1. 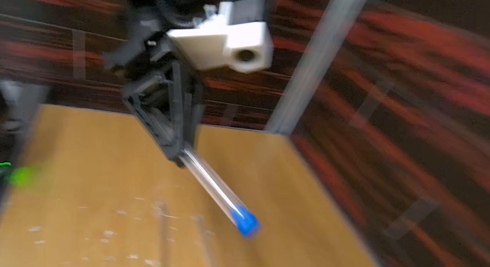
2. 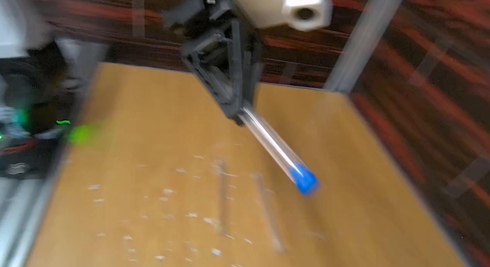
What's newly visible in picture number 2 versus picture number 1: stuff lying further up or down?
Down

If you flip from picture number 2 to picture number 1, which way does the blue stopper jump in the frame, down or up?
Down

